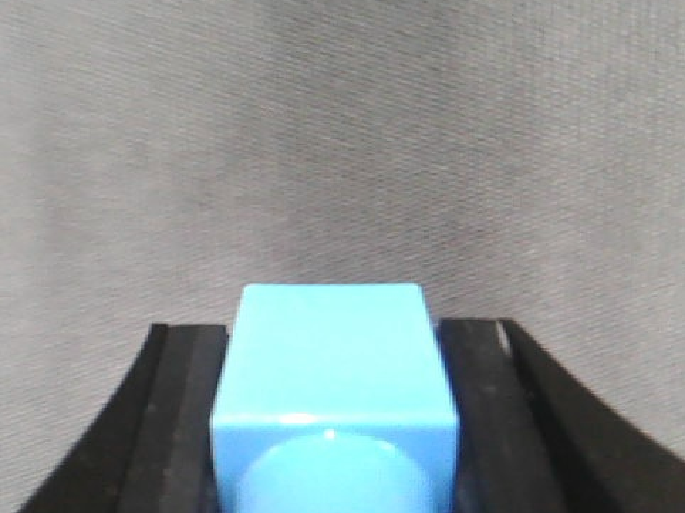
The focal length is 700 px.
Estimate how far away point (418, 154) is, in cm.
19.0
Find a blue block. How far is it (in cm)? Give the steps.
Pixel: (334, 424)
Edge pixels: (212, 416), (456, 416)
Size in pixels = 456 − 212 = 244 px
Actual size ≈ 2.8 cm
Depth = focal length × actual size ÷ size in pixels = 700 × 2.8 ÷ 244 = 8.0 cm
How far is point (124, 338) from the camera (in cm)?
20.0
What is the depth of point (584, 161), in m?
0.185
